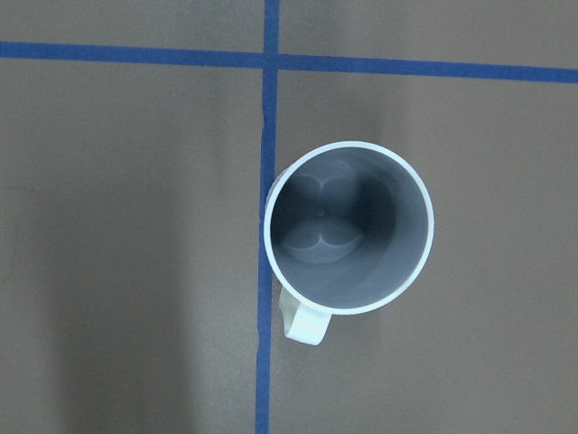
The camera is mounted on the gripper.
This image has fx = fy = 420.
> The spot at pixel (x=217, y=414): how much farther than the spot at pixel (x=400, y=176)? Round it. Write numbers in words.
Nine centimetres.
